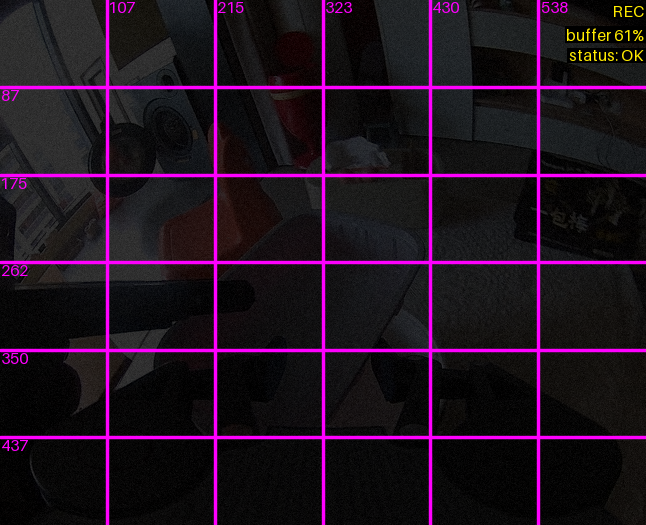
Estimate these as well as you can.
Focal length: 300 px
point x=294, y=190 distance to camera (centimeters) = 144.3
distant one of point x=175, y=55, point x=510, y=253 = point x=175, y=55
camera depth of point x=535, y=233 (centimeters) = 42.1
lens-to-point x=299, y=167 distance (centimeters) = 150.8
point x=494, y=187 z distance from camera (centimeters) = 118.7
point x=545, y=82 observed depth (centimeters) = 115.4
